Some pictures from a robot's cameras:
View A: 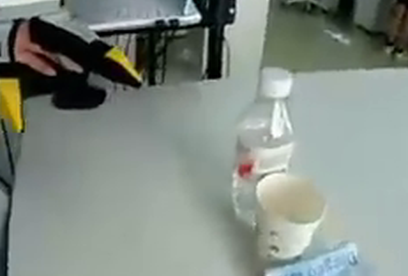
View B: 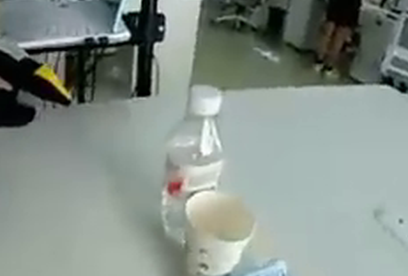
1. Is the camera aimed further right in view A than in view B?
No
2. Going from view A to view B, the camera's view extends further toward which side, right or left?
Right
